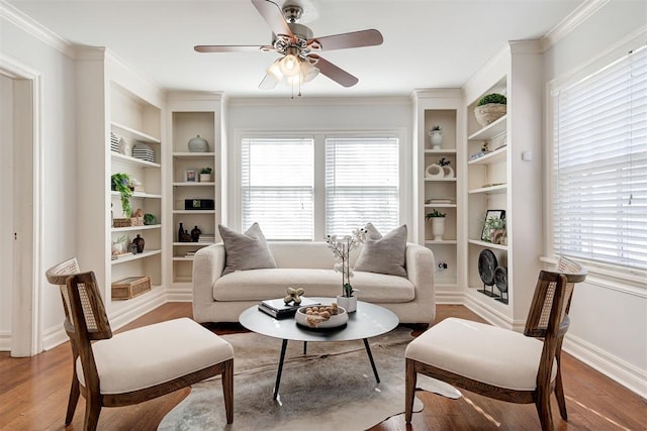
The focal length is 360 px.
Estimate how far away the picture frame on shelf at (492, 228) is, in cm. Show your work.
Edge pixels: (498, 209), (491, 243)
True size ~ 35.9 cm
Apparent size = sqrt((498 - 491)**2 + (243 - 209)**2) = 35 px
Depth = focal length * true size / apparent size = 360 * 35.9 / 35 = 369.3 cm
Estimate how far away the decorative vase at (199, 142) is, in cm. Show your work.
Edge pixels: (187, 144), (208, 144)
True size ~ 26.7 cm
Apparent size = 208 - 187 = 21 px
Depth = focal length * true size / apparent size = 360 * 26.7 / 21 = 457.7 cm
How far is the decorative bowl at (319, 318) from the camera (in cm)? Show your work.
Edge pixels: (294, 316), (348, 316)
True size ~ 31.7 cm
Apparent size = 348 - 294 = 54 px
Depth = focal length * true size / apparent size = 360 * 31.7 / 54 = 211.3 cm
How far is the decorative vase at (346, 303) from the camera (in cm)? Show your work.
Edge pixels: (336, 301), (357, 301)
True size ~ 13.9 cm
Apparent size = 357 - 336 = 21 px
Depth = focal length * true size / apparent size = 360 * 13.9 / 21 = 238.3 cm
